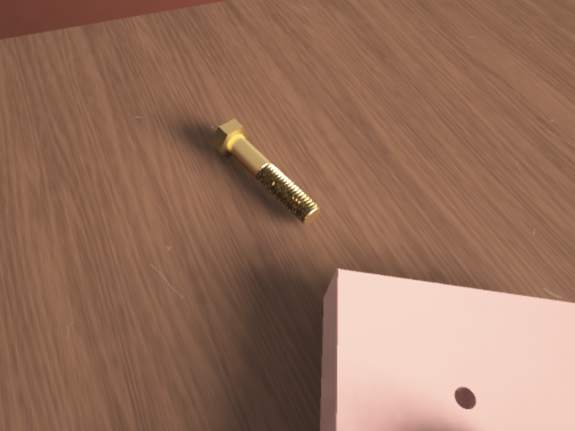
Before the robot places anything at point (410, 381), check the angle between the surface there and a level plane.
Approx. 0°.
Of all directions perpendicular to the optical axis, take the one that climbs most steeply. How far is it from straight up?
Approx. 55°.
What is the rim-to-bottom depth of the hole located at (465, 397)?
Approx. 0.5 cm.
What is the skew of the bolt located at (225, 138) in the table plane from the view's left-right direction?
Approx. 48°.
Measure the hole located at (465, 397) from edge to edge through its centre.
Approx. 0.8 cm.
